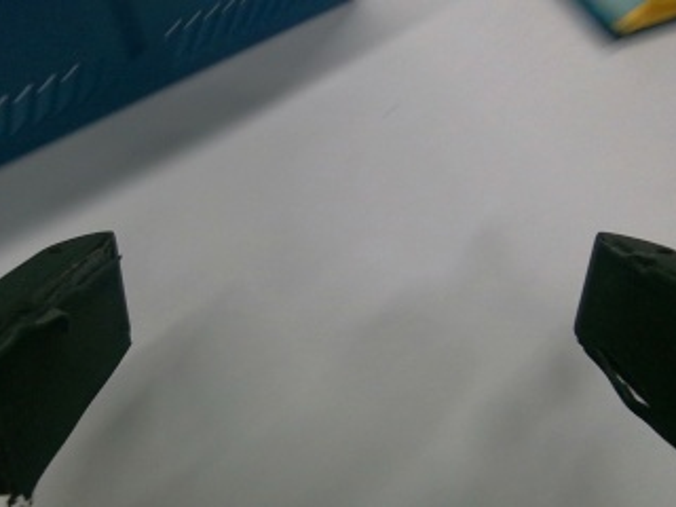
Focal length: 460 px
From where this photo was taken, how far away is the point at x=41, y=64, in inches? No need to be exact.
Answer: 4
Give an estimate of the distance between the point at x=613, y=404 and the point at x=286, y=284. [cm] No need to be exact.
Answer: 9
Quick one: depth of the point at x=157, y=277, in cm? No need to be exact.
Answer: 12
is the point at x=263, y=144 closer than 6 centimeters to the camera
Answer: no
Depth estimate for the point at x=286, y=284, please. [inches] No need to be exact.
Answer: 5
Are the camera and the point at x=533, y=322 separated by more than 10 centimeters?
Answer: yes
